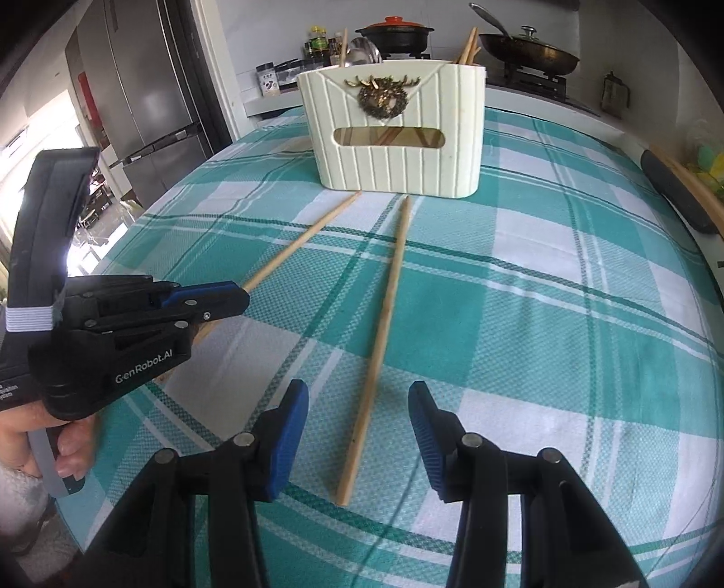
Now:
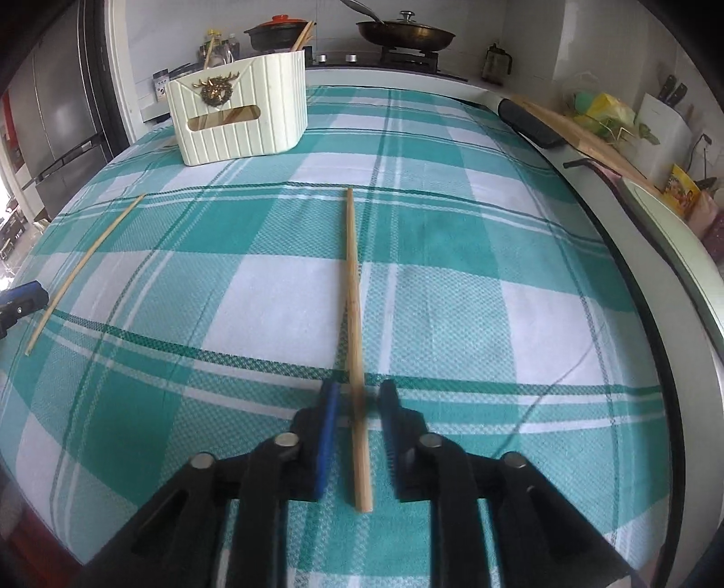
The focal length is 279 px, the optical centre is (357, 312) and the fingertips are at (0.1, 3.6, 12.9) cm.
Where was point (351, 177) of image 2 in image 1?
[560, 264]
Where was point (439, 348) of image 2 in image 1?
[632, 519]
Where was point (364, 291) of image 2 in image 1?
[594, 459]
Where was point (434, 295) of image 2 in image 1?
[642, 461]
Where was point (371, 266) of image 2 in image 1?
[601, 424]
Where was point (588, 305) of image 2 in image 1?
out of view
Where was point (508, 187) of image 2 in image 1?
[680, 291]
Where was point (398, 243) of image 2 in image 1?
[622, 389]
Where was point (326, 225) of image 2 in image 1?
[557, 353]
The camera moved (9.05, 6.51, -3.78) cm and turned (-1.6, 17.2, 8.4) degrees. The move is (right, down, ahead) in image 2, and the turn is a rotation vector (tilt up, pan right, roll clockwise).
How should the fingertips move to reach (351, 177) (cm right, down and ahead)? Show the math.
In image 1: (560, 264)
Lens distortion: too large to triangulate
Estimated depth ≈ 22.6 cm
Right of the camera ≈ -0.5 cm
Down from the camera ≈ -12.0 cm
Offset = (right, down, depth) - fingertips = (-0.5, -12.0, 22.6) - (0.1, 3.6, 12.9) = (-0.6, -15.6, 9.7) cm
Is that point where the fingertips would close? no
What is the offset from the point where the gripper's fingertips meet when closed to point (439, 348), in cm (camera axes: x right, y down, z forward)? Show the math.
In image 1: (632, 519)
Lens distortion: too large to triangulate
Estimated depth ≈ 13.5 cm
Right of the camera = (x - centre x) * depth / focal length = (439 - 357) * 13.5 / 279 = 4.0 cm
Down from the camera = (y - centre y) * depth / focal length = (348 - 312) * 13.5 / 279 = 1.7 cm
Offset = (right, down, depth) - fingertips = (4.0, 1.7, 13.5) - (0.1, 3.6, 12.9) = (3.9, -1.9, 0.6) cm
Is that point where the fingertips would close? maybe
